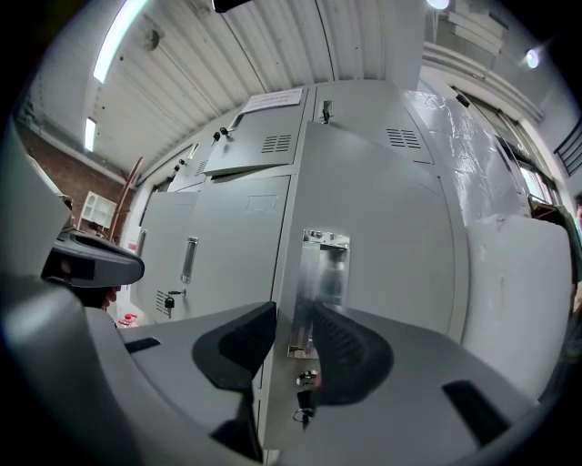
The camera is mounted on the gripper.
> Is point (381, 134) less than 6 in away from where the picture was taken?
no
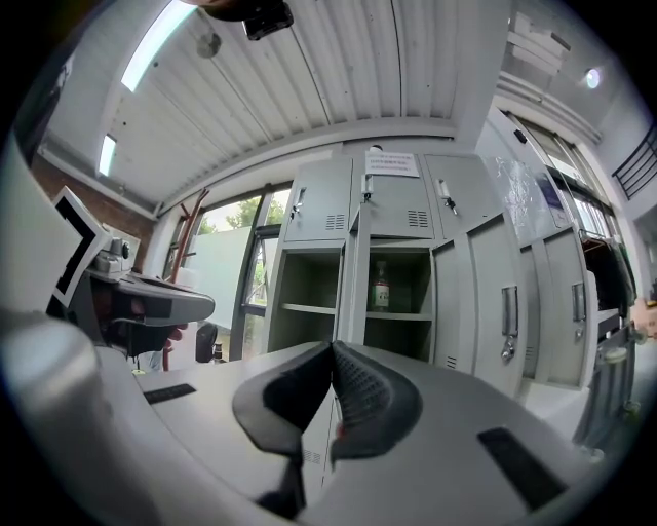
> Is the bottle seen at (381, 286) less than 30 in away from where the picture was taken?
yes
